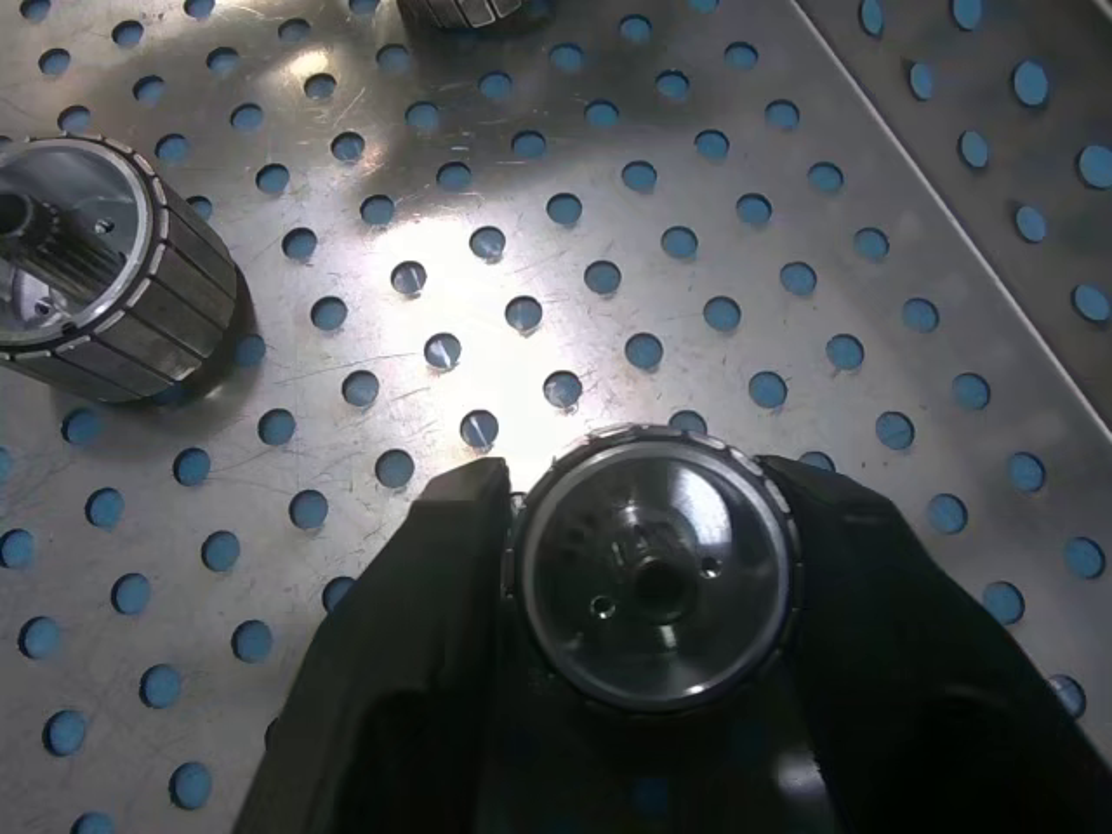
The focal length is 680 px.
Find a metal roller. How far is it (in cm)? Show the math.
Location: (117, 278)
Opposite edges: (118, 145), (118, 400)
Span in the image = 400 − 145 = 255 px
True span ≈ 3.9 cm
Depth = focal length × true span / span in the image = 680 × 3.9 / 255 = 10.4 cm
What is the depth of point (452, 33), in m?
0.133
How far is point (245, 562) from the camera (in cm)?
10.5
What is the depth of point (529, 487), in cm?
10.8
